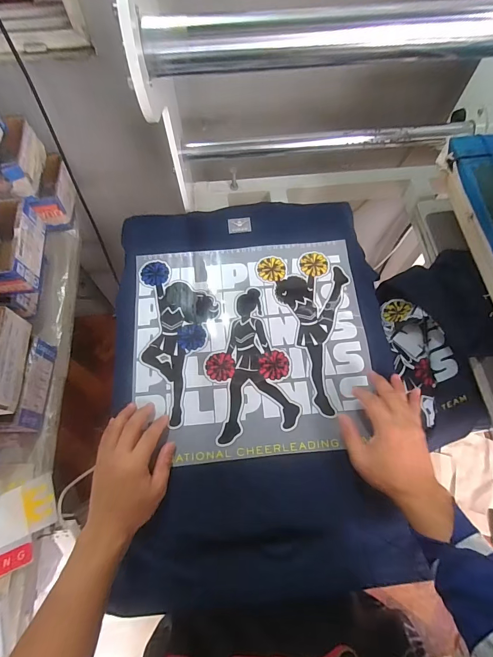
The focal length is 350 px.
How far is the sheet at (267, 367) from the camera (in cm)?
53.9
